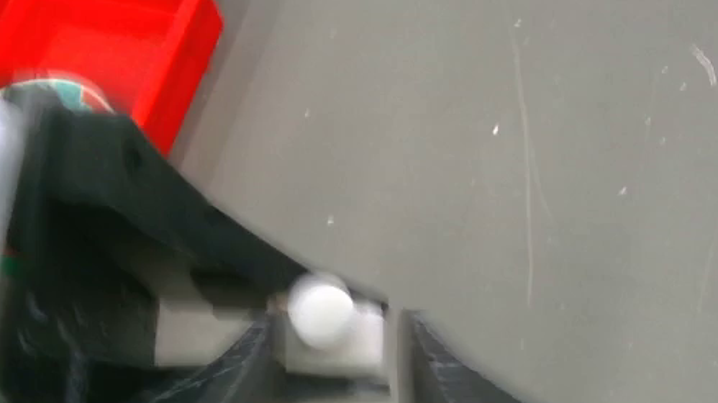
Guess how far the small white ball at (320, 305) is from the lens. 13.3 cm
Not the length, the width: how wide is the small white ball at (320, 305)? 1.6 cm
